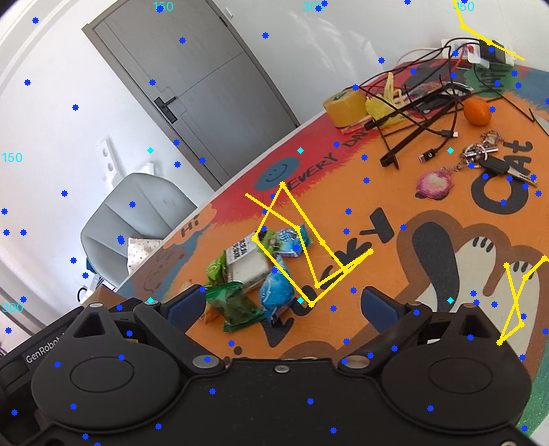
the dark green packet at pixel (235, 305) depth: 9.1 inches
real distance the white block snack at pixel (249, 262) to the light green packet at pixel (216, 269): 1.8 inches
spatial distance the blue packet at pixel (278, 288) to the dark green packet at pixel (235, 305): 1.8 inches
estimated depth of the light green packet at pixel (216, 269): 11.5 inches
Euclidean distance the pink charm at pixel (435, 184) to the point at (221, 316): 10.9 inches
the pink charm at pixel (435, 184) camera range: 9.1 inches
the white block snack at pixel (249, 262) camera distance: 10.9 inches
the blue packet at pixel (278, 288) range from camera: 8.8 inches
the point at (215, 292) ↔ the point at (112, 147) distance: 70.8 inches
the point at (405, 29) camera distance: 19.1 inches
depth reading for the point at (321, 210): 12.2 inches
